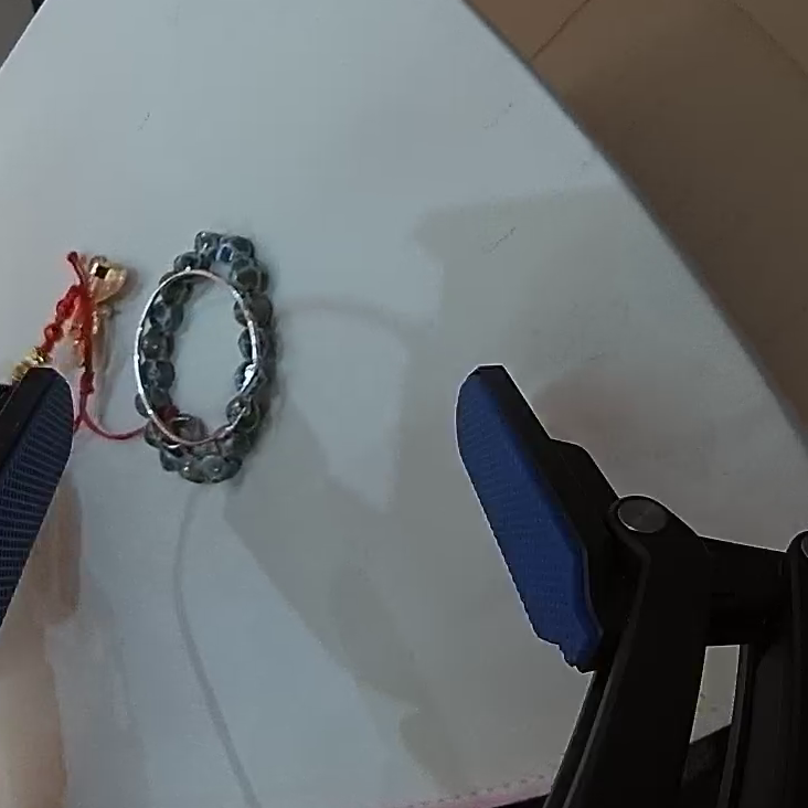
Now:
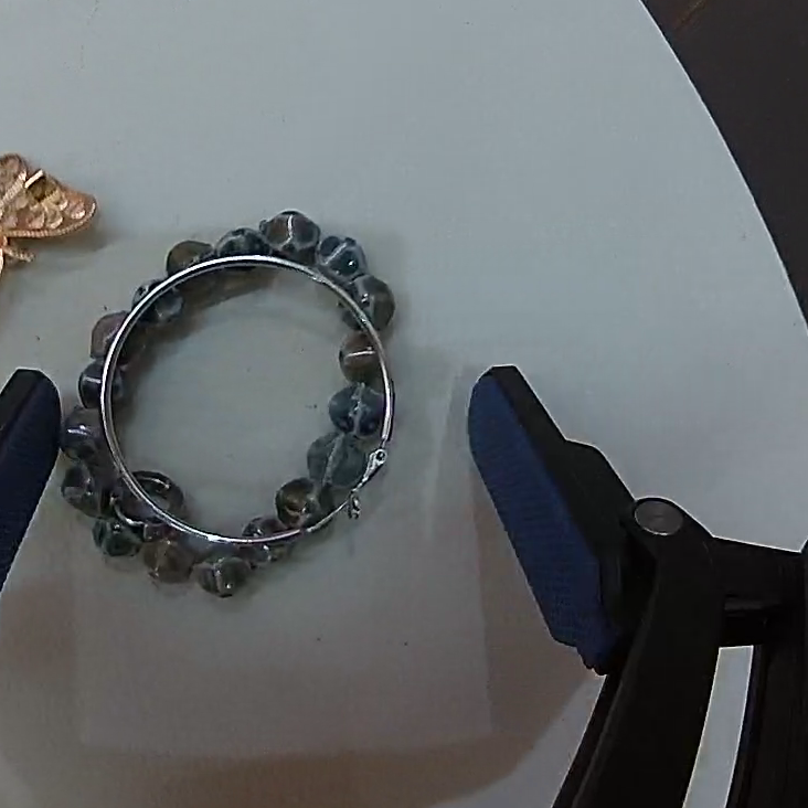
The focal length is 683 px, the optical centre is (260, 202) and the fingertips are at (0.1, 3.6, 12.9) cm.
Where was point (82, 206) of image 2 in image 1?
[120, 273]
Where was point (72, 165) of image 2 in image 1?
[119, 244]
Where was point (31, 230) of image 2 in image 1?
[105, 296]
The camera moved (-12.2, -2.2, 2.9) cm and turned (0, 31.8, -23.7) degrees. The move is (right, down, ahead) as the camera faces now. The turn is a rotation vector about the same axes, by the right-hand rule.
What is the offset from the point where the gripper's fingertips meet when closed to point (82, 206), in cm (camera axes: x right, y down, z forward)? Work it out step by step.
Match in image 1: (120, 273)
Lens distortion: small
Corrected for the turn = (120, 273) rotated by (0, -31.8, 23.7) degrees = (-398, 116)
Shift in x = -398 - 82 = -480 px
Pixels from centre = -398 - 260 = -658 px
Depth = (focal length · move right - pixels from centre · move ahead) / shift = (683 · (-12.2) - (-658) · 2.9) / (-480) = (-8332.6 - (-1908.2)) / (-480) = -6424.4 / (-480) = 13.4 cm
Right of the camera = (x - centre x) · depth / focal length = (82 - 260) · 13.4 / 683 = -3.5 cm
Down from the camera = (y - centre y) · depth / focal length = (206 - 202) · 13.4 / 683 = 0.1 cm
Offset = (right, down, depth) - fingertips = (-3.5, 0.1, 13.4) - (0.1, 3.6, 12.9) = (-3.6, -3.5, 0.5) cm
Between the fingers? no
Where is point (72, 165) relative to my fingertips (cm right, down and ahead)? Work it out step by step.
Match in image 1: (119, 244)
Lens distortion: small
Corrected for the turn = (119, 244) rotated by (0, -31.8, 23.7) degrees = (-381, 80)
Shift in x = -381 - 72 = -453 px
Pixels from centre = -381 - 260 = -641 px
Depth = (focal length · move right - pixels from centre · move ahead) / shift = (683 · (-12.2) - (-641) · 2.9) / (-453) = (-8332.6 - (-1858.9)) / (-453) = -6473.7 / (-453) = 14.3 cm
Right of the camera = (x - centre x) · depth / focal length = (72 - 260) · 14.3 / 683 = -3.9 cm
Down from the camera = (y - centre y) · depth / focal length = (165 - 202) · 14.3 / 683 = -0.8 cm
Offset = (right, down, depth) - fingertips = (-3.9, -0.8, 14.3) - (0.1, 3.6, 12.9) = (-4.0, -4.4, 1.4) cm
Between the fingers? no
